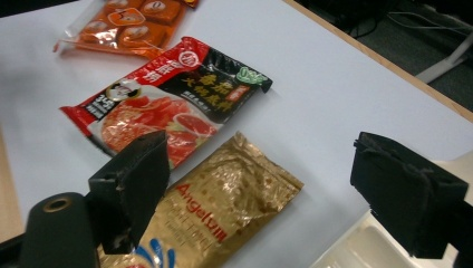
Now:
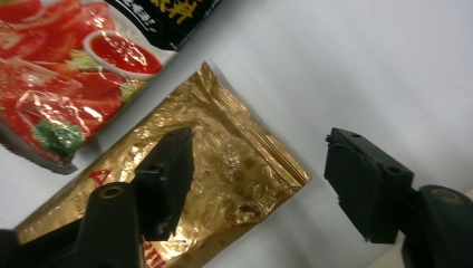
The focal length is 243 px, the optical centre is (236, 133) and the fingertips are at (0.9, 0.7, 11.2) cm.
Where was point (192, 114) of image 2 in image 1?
[234, 156]
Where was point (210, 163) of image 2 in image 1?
[247, 181]
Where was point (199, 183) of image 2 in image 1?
[242, 190]
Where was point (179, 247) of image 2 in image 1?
[234, 225]
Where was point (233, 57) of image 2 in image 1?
[251, 130]
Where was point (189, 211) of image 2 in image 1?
[238, 205]
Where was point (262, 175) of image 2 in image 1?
[276, 186]
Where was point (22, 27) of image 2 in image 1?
[141, 109]
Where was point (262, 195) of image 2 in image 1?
[278, 197]
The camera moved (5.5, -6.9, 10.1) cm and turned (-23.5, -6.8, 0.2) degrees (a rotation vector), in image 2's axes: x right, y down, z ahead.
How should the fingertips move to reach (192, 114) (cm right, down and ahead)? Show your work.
Same point in image 1: (234, 156)
Lens distortion: small
Without the rotation = (234, 156) rotated by (23.5, 6.8, -0.2) degrees = (264, 53)
Parallax in x = 264 − 192 = 72 px
Pixels from centre = 264 − 236 = 28 px
Depth = (focal length × move right − pixels from centre × move ahead) / parallax = (243 × 5.5 − 28 × 10.1) / 72 = (1336.5 − 282.8) / 72 = 1053.7 / 72 = 14.6 cm
Right of the camera = (x − centre x) × depth / focal length = (192 − 236) × 14.6 / 243 = -2.6 cm
Down from the camera = (y − centre y) × depth / focal length = (114 − 133) × 14.6 / 243 = -1.1 cm
Offset = (right, down, depth) − fingertips = (-2.6, -1.1, 14.6) − (0.9, 0.7, 11.2) = (-3.5, -1.8, 3.4) cm
Between the fingers? no
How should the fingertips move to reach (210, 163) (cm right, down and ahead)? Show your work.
Same point in image 1: (247, 181)
Lens distortion: small
Without the rotation = (247, 181) rotated by (23.5, 6.8, -0.2) degrees = (277, 80)
Parallax in y = 80 − 163 = -83 px
Pixels from centre = 80 − 133 = -53 px
Depth = (focal length × move down − pixels from centre × move ahead) / parallax = (243 × (-6.9) − (-53) × 10.1) / (-83) = (-1676.7 − (-535.3)) / (-83) = -1141.4 / (-83) = 13.8 cm
Right of the camera = (x − centre x) × depth / focal length = (210 − 236) × 13.8 / 243 = -1.5 cm
Down from the camera = (y − centre y) × depth / focal length = (163 − 133) × 13.8 / 243 = 1.7 cm
Offset = (right, down, depth) − fingertips = (-1.5, 1.7, 13.8) − (0.9, 0.7, 11.2) = (-2.4, 1.0, 2.6) cm
Between the fingers? no
